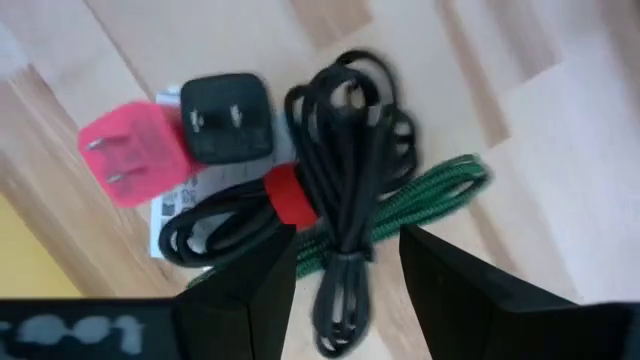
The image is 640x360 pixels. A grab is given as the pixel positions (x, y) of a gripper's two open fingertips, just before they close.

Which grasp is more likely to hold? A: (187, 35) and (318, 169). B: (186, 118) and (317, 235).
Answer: A

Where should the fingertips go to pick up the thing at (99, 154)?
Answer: [[176, 71], [227, 191]]

